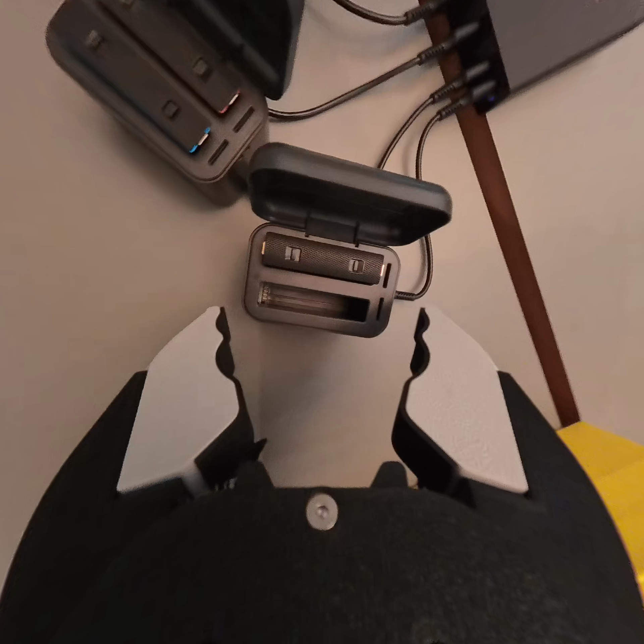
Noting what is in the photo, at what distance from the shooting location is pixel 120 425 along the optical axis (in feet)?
0.226

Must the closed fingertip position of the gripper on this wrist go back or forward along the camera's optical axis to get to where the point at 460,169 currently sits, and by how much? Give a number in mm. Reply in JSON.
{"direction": "forward", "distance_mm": 39}

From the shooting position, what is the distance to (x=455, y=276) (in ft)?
0.650

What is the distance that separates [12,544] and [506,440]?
30.3 cm

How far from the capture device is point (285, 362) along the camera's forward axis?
0.190 meters

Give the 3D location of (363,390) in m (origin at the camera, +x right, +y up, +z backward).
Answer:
(0.032, -0.052, -0.204)

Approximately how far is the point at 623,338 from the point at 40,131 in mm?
436

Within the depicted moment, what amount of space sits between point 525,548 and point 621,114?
0.298m

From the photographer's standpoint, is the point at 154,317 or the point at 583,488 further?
the point at 154,317

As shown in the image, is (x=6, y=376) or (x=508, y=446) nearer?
(x=508, y=446)

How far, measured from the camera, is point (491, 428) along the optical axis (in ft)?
0.224

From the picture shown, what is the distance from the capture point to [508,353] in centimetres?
21.8

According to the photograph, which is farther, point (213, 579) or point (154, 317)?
point (154, 317)

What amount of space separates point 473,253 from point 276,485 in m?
0.227

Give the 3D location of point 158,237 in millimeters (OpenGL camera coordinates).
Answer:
(-98, 50, -162)

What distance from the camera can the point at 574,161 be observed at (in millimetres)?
195

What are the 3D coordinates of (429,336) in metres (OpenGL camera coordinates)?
(0.040, -0.006, -0.101)

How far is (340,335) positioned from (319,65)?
0.540ft

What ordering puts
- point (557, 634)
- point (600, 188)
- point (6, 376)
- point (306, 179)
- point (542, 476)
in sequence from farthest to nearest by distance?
point (600, 188), point (6, 376), point (306, 179), point (542, 476), point (557, 634)

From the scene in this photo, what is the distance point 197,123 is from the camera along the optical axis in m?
0.108

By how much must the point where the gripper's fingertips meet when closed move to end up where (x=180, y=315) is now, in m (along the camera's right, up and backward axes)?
(-0.091, -0.004, -0.028)

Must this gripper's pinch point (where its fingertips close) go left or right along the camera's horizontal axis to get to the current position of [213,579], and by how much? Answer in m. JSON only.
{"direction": "left", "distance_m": 0.017}

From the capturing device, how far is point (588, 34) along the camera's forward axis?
6.04 inches

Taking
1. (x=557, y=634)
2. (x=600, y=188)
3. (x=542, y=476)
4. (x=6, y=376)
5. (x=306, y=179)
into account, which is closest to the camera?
(x=557, y=634)

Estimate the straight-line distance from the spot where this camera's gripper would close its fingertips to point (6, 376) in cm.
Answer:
19.5

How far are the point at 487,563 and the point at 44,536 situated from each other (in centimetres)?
7.8

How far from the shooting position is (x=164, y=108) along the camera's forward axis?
0.345ft
